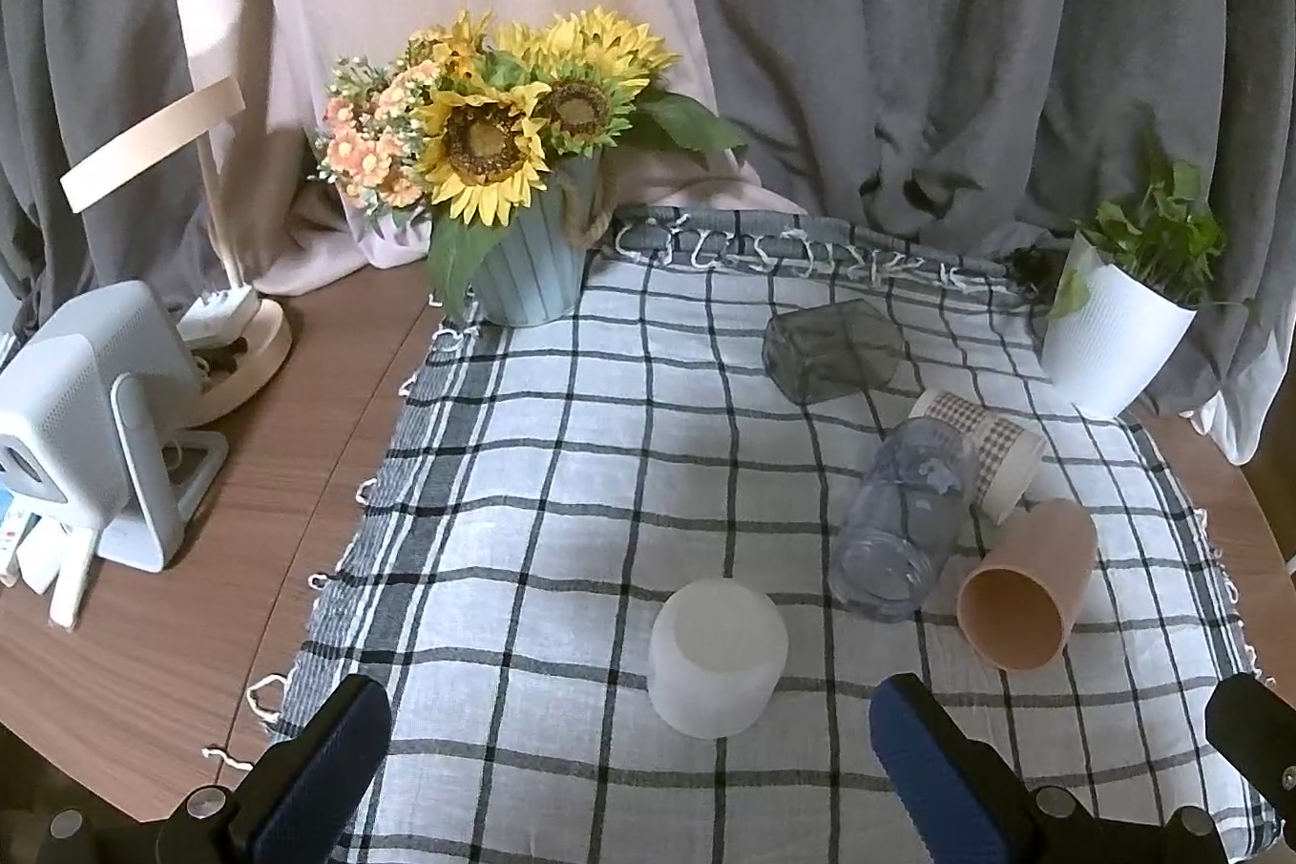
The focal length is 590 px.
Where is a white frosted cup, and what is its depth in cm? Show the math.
Location: (716, 655)
Opposite edges: (650, 634), (776, 685)
Span in pixels = sqrt((776 - 650)^2 + (685 - 634)^2) = 136 px
Physical span ≈ 6.1 cm
Distance = focal length * physical span / span in pixels = 590 * 6.1 / 136 = 26.5 cm
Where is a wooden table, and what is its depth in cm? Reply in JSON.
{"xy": [179, 629], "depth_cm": 32.1}
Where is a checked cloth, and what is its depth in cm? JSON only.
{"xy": [542, 486], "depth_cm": 38.1}
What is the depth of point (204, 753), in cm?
26.9
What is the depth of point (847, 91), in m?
0.394
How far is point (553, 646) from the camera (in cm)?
31.6
